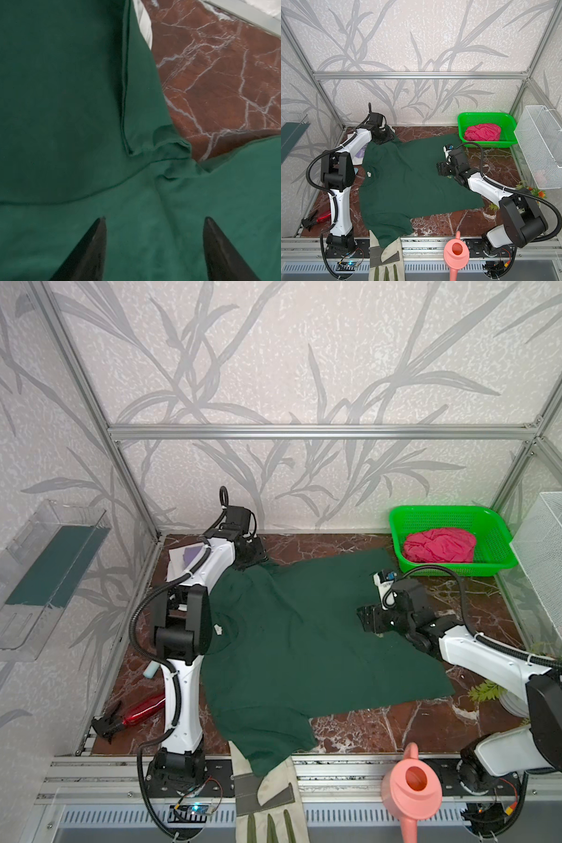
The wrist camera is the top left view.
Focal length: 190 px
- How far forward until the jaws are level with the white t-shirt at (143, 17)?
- 12.3 centimeters or so.
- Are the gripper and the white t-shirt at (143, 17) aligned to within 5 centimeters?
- No
